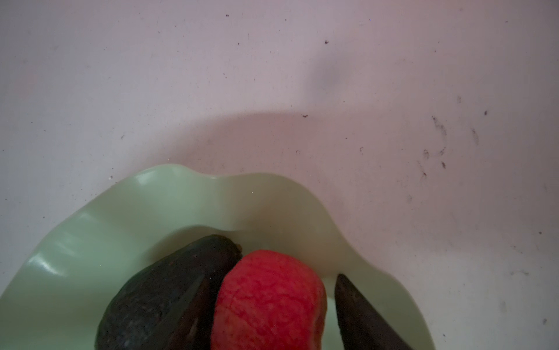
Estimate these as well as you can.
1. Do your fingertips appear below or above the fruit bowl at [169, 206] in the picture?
below
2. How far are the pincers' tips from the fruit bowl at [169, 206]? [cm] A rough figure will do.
7
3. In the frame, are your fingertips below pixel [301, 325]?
no
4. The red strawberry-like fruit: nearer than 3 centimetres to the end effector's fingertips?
yes
